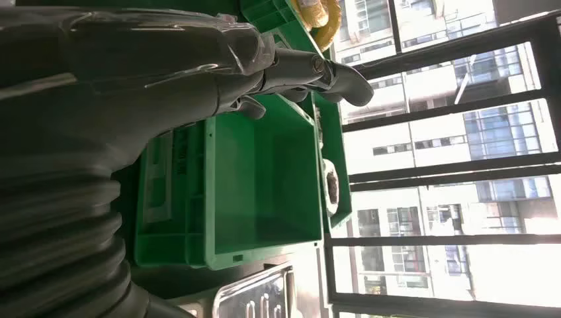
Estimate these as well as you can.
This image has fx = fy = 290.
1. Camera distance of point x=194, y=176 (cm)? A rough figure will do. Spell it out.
Thirty centimetres
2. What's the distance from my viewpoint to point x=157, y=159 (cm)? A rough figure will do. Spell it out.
Thirty-two centimetres
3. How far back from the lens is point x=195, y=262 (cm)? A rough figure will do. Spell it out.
Twenty-eight centimetres
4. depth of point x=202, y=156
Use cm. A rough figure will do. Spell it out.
Thirty centimetres
